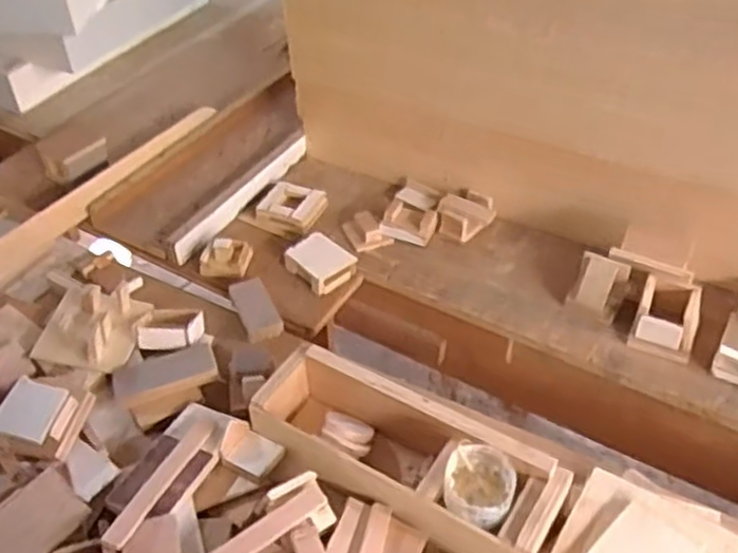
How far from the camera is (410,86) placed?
1.066 m

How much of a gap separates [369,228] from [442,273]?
12.6 cm

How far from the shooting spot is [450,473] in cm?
73.2

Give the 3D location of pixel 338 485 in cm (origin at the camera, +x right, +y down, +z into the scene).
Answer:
(-3.2, 21.3, 77.5)

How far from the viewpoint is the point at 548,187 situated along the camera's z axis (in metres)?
1.032

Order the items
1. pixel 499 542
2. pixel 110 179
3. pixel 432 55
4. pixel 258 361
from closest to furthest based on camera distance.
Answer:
1. pixel 499 542
2. pixel 258 361
3. pixel 432 55
4. pixel 110 179

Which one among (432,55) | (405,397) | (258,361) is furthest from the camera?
(432,55)

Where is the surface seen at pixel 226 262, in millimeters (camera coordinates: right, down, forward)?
(-194, -19, 1025)

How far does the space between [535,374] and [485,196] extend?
10.30 inches

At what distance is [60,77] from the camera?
1.349 meters

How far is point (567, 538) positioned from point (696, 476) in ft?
1.359

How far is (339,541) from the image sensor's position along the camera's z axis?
0.735 metres

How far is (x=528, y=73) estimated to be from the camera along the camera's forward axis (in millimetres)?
963

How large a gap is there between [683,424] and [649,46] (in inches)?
19.57

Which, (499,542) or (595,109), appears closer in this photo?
(499,542)

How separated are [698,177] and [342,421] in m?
0.515

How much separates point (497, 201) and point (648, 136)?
8.79 inches

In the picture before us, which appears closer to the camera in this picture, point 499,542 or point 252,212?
point 499,542

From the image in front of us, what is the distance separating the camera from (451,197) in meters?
1.082

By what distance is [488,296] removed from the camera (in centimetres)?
98.7

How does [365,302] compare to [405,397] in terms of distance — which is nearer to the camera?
[405,397]

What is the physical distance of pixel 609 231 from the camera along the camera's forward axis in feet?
3.321

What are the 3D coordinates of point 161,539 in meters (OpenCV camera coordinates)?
(-0.199, 0.252, 0.720)
